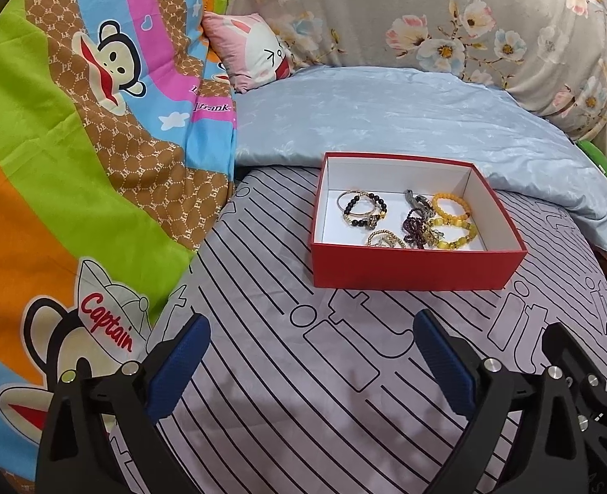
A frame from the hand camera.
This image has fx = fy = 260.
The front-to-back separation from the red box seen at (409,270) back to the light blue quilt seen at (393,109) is 31.6cm.
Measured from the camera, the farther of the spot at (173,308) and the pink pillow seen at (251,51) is the pink pillow seen at (251,51).
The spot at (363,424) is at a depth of 16.9cm.
